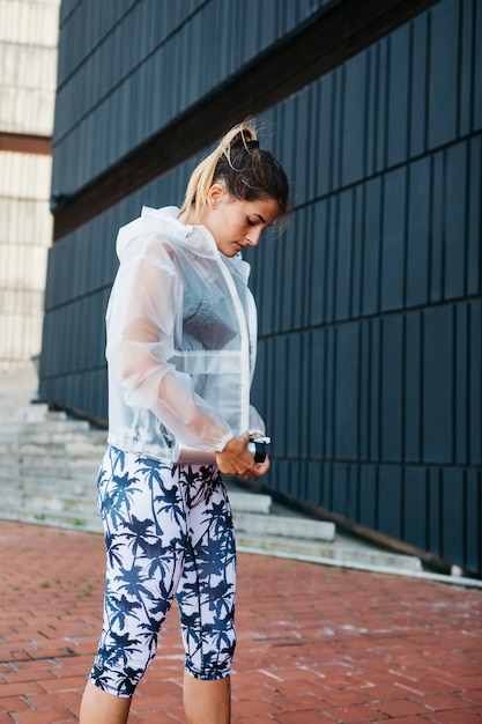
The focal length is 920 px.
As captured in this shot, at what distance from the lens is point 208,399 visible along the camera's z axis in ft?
7.34

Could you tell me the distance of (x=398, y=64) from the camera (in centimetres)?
888

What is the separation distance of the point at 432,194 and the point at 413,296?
3.07 ft

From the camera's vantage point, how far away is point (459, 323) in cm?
786

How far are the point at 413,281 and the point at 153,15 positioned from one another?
8.34 m

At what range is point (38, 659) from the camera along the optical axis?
4203mm

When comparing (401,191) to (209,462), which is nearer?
(209,462)

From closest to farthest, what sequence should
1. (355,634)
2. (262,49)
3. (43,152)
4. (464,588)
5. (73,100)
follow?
(355,634) → (464,588) → (262,49) → (73,100) → (43,152)

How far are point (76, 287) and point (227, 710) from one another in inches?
609

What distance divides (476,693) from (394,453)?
4.83 metres

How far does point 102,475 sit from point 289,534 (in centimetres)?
732

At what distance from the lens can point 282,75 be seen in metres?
11.0

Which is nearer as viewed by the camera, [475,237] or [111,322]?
[111,322]

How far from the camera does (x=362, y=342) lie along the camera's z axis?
9.20 m

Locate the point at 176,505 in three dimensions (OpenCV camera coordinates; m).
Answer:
(-0.15, 0.34, 2.17)

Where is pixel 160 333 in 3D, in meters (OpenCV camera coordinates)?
(-0.19, -0.06, 2.10)

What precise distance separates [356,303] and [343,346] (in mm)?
477

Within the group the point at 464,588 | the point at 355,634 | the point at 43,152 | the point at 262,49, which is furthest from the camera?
the point at 43,152

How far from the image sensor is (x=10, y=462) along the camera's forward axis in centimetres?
1439

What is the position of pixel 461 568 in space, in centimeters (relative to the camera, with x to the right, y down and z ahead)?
(185, 173, 770)

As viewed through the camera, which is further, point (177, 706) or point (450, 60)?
point (450, 60)

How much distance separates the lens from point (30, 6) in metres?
25.9

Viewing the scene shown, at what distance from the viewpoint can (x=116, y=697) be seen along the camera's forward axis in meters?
2.12
